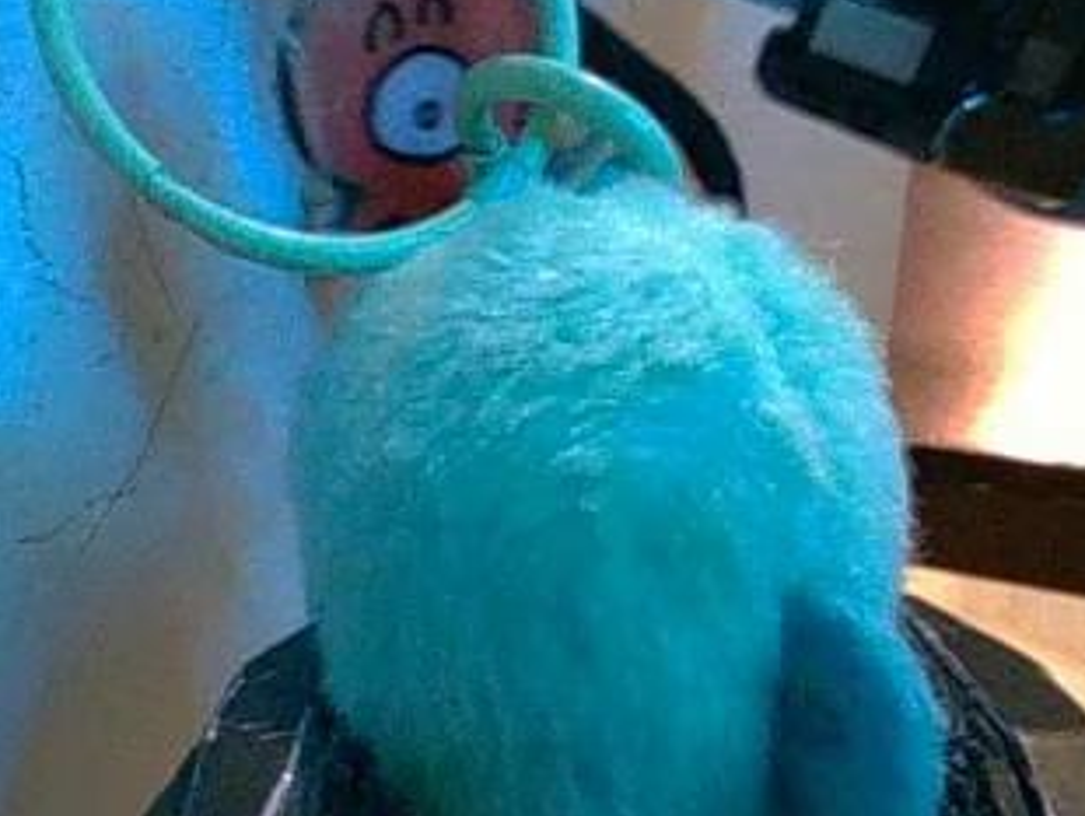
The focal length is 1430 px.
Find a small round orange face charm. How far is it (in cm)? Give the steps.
Position in the image: (411, 1)
Edges: (284, 108), (535, 30)
Size in pixels = sqrt((535 - 284)**2 + (108 - 30)**2) = 263 px
Physical size ~ 2.1 cm
Distance = focal length * physical size / size in pixels = 1430 * 2.1 / 263 = 11.4 cm
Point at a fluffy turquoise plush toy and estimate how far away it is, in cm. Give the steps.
Position in the image: (603, 516)
Edges: (383, 782), (931, 710)
Size in pixels = sqrt((931 - 383)**2 + (782 - 710)**2) = 553 px
Physical size ~ 3.0 cm
Distance = focal length * physical size / size in pixels = 1430 * 3.0 / 553 = 7.8 cm
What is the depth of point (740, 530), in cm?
7.4
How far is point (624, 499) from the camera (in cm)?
7.4
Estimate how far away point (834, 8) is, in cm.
15.8
